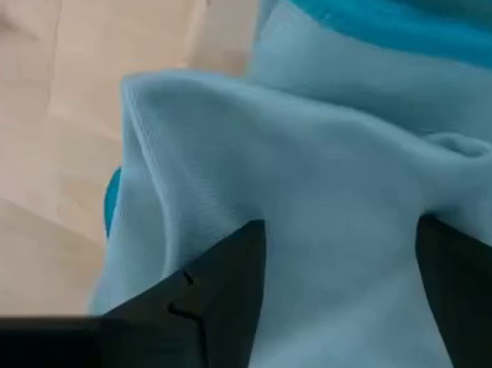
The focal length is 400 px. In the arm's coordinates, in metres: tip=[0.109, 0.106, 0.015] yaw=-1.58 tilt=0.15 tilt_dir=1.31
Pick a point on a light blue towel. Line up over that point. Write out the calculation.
Light blue towel: pixel (422, 101)
Going straight down, the gripper lands at: (341, 227)
Offset right in the image ≈ 0.020 m
Offset up in the image ≈ 0.035 m
Image right, in the arm's axes = (cos(yaw), sin(yaw)) = (cos(-1.58), sin(-1.58)) = (-0.009, -1.000)
Image up, in the arm's axes = (-sin(yaw), cos(yaw)) = (1.000, -0.009)
Move = offset right · image right + offset up · image up = 0.020 · (-0.009, -1.000) + 0.035 · (1.000, -0.009) = (0.035, -0.020) m
New position = tip + move = (0.109, 0.106) + (0.035, -0.020) = (0.144, 0.086) m
Length of the move = √(0.035² + (-0.020)²) = 0.040 m
Lined up before moving (within 0.02 m)? 0.040 ≥ 0.02, so no
